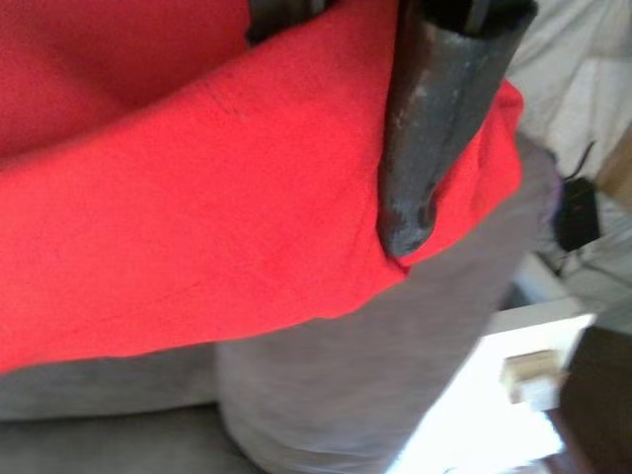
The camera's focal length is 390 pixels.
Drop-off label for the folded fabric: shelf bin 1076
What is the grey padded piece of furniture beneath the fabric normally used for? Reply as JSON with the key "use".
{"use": "sitting"}

Could you estimate how far the spot at (198, 198) is from the camera?
6.2 centimetres

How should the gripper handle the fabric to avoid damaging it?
Grip gently, without tugging

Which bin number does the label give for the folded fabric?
Bin 1076

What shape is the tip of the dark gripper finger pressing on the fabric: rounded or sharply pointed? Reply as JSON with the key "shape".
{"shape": "rounded"}

